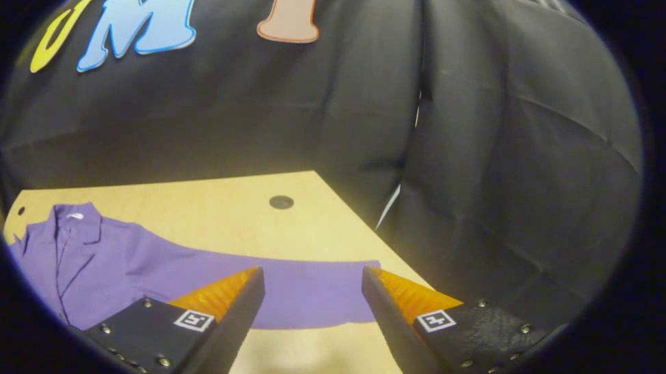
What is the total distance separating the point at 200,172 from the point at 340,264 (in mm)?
431

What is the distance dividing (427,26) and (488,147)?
1.431 feet

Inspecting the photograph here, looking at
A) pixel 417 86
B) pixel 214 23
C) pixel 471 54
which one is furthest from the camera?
pixel 417 86

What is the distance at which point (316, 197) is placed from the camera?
1.605 feet

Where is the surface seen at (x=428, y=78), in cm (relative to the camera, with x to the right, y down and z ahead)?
(27.0, -33.3, 49.4)

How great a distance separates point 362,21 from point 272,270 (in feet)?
2.208

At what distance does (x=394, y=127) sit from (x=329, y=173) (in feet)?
0.787

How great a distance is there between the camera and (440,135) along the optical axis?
49.8cm

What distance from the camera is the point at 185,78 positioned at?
0.340 meters

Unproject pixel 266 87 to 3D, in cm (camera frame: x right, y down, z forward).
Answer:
(-15.4, -26.4, 44.8)

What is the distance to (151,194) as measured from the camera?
379 mm

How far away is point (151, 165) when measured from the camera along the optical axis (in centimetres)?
41.1

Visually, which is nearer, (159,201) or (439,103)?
(159,201)

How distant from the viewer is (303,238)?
363 millimetres

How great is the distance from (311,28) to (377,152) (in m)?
0.423

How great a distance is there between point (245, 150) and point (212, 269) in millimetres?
355

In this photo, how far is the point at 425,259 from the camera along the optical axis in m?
0.553

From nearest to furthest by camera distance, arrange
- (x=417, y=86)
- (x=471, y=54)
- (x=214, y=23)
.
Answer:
(x=214, y=23) < (x=471, y=54) < (x=417, y=86)

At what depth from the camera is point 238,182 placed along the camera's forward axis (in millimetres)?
499

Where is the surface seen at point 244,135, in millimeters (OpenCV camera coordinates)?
(-217, -143, 494)

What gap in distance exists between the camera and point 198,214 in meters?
0.367

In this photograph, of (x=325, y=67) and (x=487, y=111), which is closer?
(x=487, y=111)
